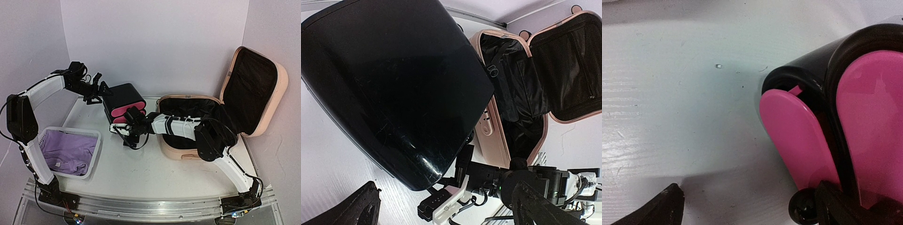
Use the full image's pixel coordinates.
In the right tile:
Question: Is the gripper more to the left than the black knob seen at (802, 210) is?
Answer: yes

